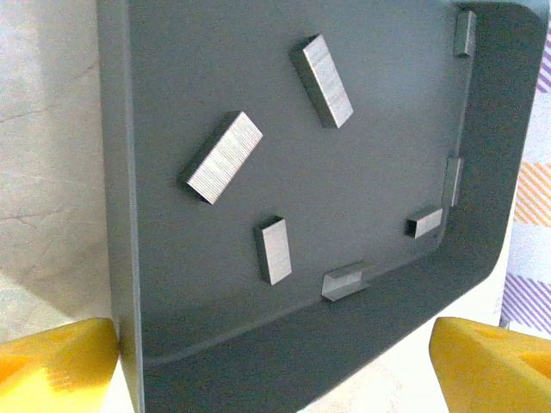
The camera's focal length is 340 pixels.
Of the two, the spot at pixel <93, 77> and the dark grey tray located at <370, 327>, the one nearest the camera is the spot at pixel <93, 77>.
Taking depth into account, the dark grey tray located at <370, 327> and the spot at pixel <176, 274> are 96 mm apart.
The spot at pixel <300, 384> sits 122 mm from the camera.
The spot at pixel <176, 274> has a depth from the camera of 120 mm.
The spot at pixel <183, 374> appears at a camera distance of 119 mm.
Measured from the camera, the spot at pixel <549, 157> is 424 mm away.
